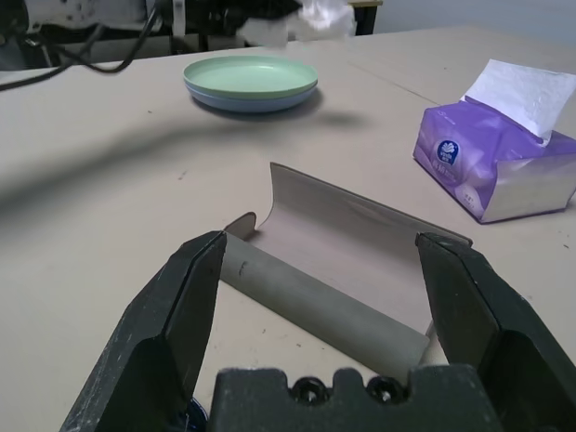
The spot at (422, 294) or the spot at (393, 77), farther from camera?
spot at (393, 77)
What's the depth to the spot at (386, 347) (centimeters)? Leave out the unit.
20.7
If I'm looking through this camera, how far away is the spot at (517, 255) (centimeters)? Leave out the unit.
29.8
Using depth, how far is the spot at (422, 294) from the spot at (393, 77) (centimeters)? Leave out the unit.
49.1
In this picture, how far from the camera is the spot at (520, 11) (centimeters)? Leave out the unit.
132.2
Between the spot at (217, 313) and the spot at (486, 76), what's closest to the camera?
spot at (217, 313)
